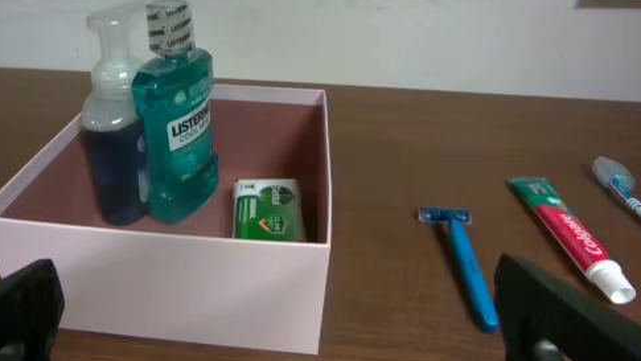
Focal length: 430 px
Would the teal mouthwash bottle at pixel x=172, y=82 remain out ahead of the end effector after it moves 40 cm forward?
No.
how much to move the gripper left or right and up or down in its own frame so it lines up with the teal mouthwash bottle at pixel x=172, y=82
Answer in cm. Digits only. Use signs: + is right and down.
-6.8, 2.7
